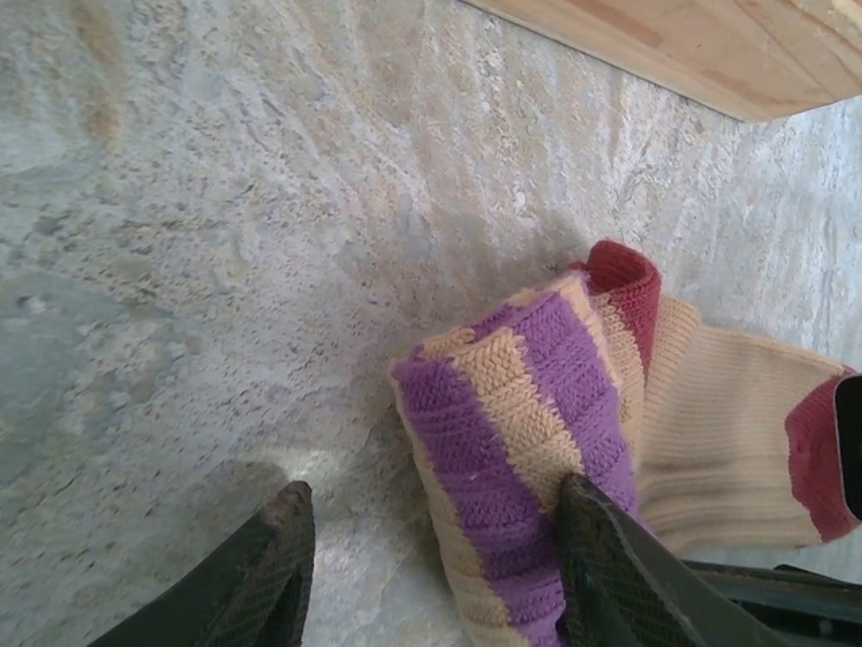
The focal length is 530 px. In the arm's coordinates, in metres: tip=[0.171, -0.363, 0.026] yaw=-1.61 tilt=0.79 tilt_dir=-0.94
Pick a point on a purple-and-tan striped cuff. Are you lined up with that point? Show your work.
Purple-and-tan striped cuff: at (519, 406)
Where the gripper would land, going straight down: (436, 507)
Error right in the image ≈ 0.006 m
Error up in the image ≈ 0.019 m
Image right, in the arm's axes = (cos(yaw), sin(yaw)) = (cos(-1.61), sin(-1.61)) = (-0.039, -0.999)
Image up, in the arm's axes = (-sin(yaw), cos(yaw)) = (0.999, -0.039)
Move = error right × image right + error up × image up = 0.006 × (-0.039, -0.999) + 0.019 × (0.999, -0.039) = (0.019, -0.007) m
New position = tip + move = (0.171, -0.363) + (0.019, -0.007) = (0.190, -0.370) m
Distance to move = √(0.019² + (-0.007)²) = 0.02025 m
Lined up (within 0.02 m)? 0.02025 ≥ 0.02, so no
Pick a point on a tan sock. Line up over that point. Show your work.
Tan sock: at (727, 419)
Where the gripper would land, going straight down: (436, 507)
Error right in the image ≈ 0.120 m
Error up in the image ≈ 0.000 m
Image right, in the arm's axes = (cos(yaw), sin(yaw)) = (cos(-1.61), sin(-1.61)) = (-0.039, -0.999)
Image up, in the arm's axes = (-sin(yaw), cos(yaw)) = (0.999, -0.039)
Move = error right × image right + error up × image up = 0.120 × (-0.039, -0.999) + 0.000 × (0.999, -0.039) = (-0.005, -0.120) m
New position = tip + move = (0.171, -0.363) + (-0.005, -0.120) = (0.166, -0.483) m
Distance to move = √((-0.005)² + (-0.120)²) = 0.120 m
Lined up before the move (within 0.02 m)? 0.120 ≥ 0.02, so no
